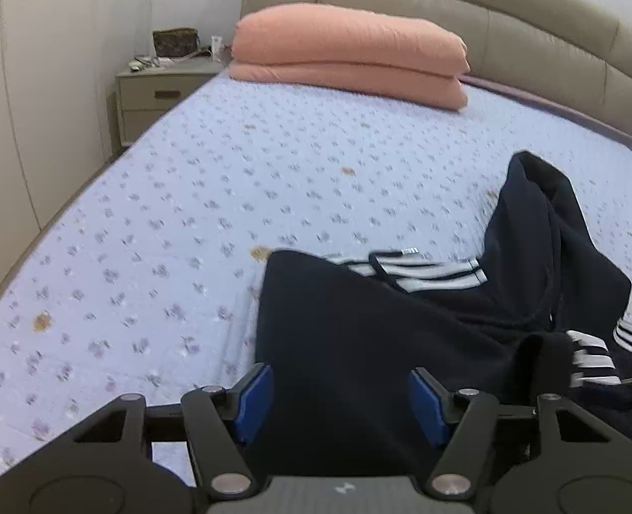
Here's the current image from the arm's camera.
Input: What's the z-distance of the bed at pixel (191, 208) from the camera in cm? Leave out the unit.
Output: 39.5
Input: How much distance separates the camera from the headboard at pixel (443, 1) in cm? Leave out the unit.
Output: 114.5
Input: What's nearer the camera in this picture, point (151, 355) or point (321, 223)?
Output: point (151, 355)
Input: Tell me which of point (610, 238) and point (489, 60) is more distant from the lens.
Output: point (489, 60)
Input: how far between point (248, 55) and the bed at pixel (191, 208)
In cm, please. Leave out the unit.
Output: 62.4
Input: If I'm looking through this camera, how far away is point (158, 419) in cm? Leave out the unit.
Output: 8.6
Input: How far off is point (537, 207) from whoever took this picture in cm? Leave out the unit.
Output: 41.9
